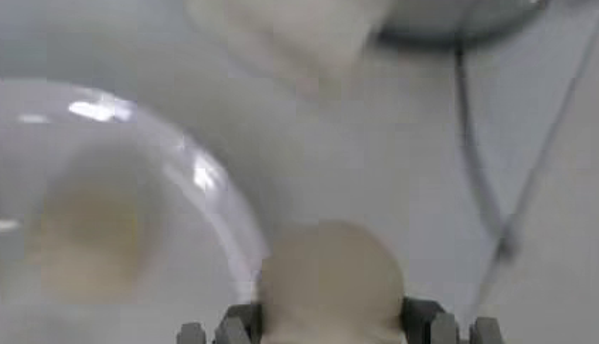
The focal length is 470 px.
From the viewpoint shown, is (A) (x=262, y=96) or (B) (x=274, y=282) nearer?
(B) (x=274, y=282)

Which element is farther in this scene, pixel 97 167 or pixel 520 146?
pixel 520 146

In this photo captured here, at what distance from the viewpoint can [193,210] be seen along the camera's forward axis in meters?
0.368

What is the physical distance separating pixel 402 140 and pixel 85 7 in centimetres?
28.8

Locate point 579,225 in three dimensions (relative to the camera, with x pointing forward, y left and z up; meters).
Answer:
(0.521, -0.326, -0.062)

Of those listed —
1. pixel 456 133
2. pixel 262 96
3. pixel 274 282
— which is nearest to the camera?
pixel 274 282

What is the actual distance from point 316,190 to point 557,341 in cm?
34.4

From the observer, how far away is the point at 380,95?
0.444 m

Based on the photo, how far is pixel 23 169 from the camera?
0.339m

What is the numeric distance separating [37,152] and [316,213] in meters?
0.222

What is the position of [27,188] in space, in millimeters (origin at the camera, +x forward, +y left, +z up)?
(341, 194, -13)

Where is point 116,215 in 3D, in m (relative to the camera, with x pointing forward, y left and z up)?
(0.359, 0.138, -0.034)

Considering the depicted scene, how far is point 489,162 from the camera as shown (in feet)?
1.584

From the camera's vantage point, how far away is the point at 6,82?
0.336 m

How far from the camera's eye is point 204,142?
0.389 meters

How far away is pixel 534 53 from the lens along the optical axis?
50.8cm

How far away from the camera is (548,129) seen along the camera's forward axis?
510 mm

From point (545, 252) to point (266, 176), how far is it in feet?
1.079

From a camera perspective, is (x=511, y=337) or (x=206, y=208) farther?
(x=511, y=337)

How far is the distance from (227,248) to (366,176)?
14.7cm

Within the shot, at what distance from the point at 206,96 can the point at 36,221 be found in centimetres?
15.7

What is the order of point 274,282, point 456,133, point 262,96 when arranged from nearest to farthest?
point 274,282 < point 262,96 < point 456,133

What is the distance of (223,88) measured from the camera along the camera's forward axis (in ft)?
1.296
